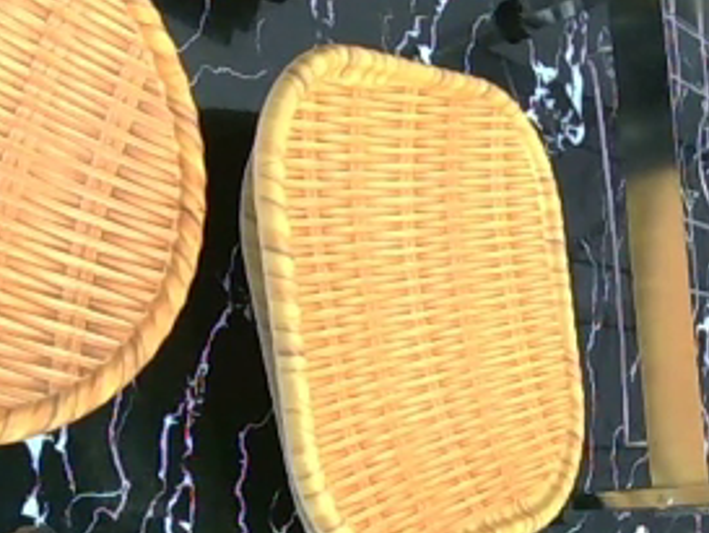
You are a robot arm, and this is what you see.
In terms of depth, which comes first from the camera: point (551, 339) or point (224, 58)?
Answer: point (224, 58)
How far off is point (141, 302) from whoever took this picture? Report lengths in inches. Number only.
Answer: 12.7
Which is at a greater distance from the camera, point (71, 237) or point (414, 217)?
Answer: point (414, 217)
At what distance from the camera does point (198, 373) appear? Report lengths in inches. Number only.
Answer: 14.2
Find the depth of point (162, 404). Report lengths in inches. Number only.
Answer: 13.7
